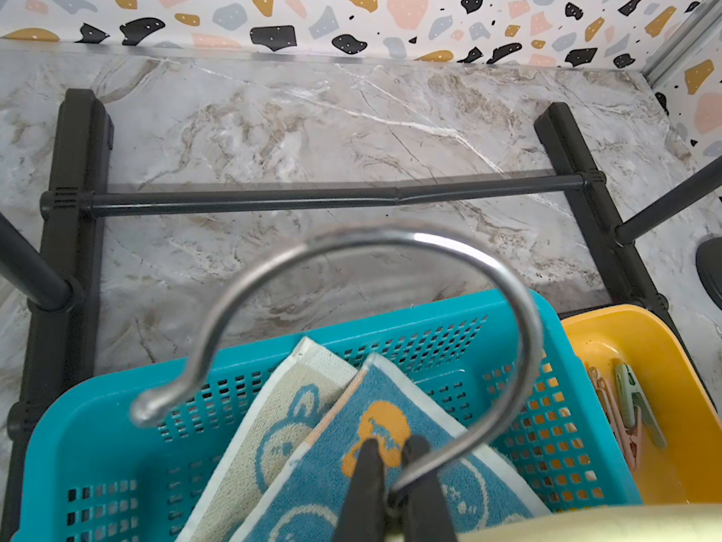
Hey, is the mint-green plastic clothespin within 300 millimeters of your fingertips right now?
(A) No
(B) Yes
(A)
